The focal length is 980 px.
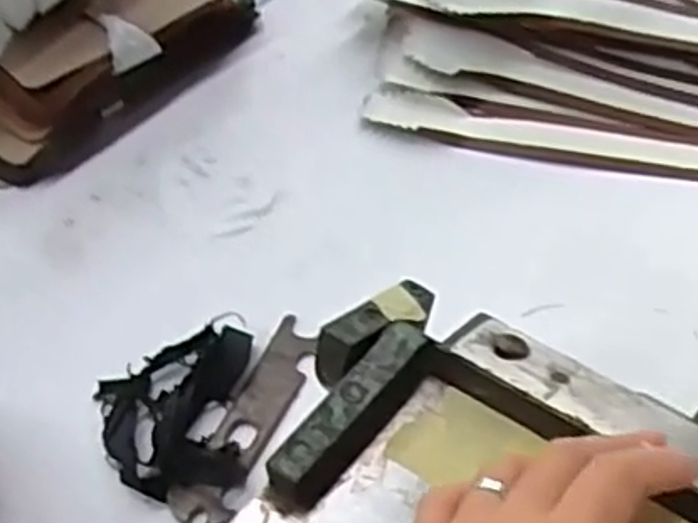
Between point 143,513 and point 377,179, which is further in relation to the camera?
point 377,179

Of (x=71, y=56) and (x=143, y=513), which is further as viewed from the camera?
(x=71, y=56)

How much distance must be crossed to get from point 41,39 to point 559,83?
1.120 feet

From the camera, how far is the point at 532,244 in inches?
23.35

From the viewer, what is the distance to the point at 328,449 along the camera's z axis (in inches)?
13.58

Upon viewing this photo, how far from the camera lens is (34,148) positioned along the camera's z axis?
0.625 m

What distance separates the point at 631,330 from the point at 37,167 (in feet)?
1.245

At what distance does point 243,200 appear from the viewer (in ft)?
2.022

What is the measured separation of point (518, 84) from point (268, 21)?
0.201 m

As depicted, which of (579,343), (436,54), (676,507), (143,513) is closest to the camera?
(676,507)

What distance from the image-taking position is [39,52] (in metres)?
0.632

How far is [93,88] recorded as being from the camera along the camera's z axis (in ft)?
2.103

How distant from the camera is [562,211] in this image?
60.7cm

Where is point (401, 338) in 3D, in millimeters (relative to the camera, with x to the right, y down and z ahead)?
(20, 29, 370)

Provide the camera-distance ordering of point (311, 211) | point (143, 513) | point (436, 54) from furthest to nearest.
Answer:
point (436, 54) → point (311, 211) → point (143, 513)

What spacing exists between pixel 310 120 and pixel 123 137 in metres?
0.130

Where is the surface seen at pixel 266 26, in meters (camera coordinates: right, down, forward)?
(-0.062, -0.177, 0.745)

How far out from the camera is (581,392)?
36.0 centimetres

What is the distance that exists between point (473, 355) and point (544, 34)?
368 millimetres

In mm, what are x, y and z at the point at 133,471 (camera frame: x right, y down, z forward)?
(-109, 106, 488)

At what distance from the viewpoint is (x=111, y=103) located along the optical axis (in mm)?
658

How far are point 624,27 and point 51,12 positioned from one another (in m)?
0.376
